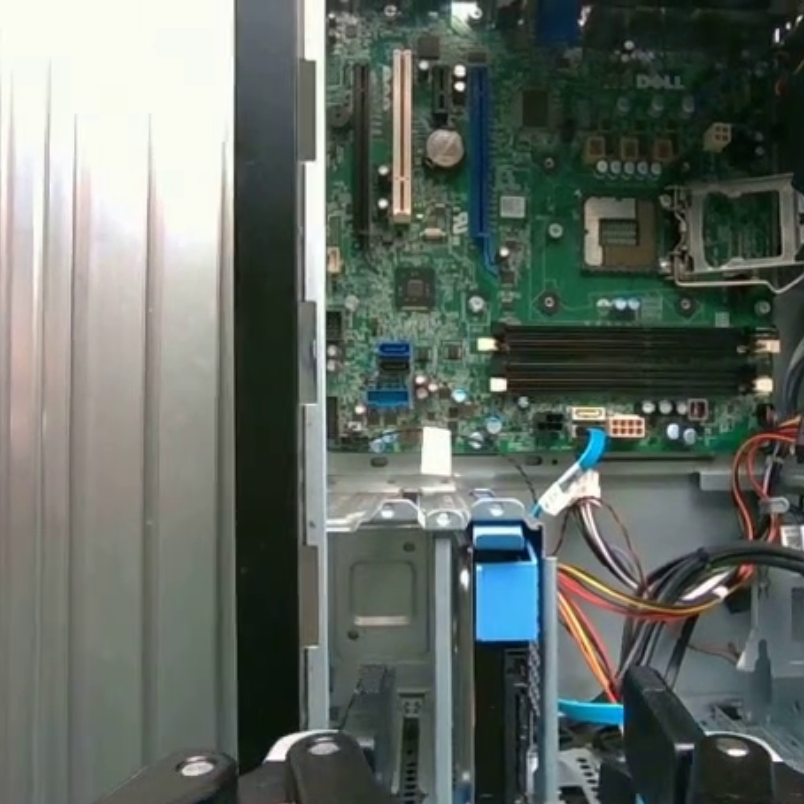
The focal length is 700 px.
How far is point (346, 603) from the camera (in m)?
0.389
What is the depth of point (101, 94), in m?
0.383
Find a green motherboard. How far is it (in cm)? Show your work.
Position in the image: (512, 169)
Endpoints: (552, 448), (554, 44)
Span in pixels = √((554 − 552)² + (448 − 44)²) = 404 px
Real span ≈ 22.2 cm
Distance from the camera = focal length × real span ÷ span in pixels = 700 × 22.2 ÷ 404 = 38.5 cm
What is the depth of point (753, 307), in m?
0.388
